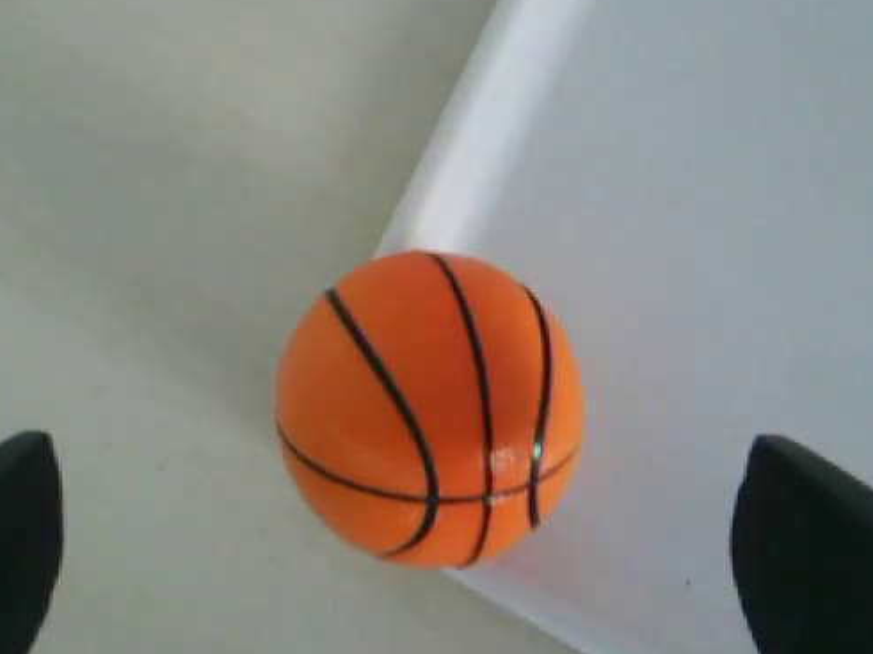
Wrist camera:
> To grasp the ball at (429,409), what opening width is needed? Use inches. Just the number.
2.1
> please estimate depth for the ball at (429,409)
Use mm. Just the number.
142
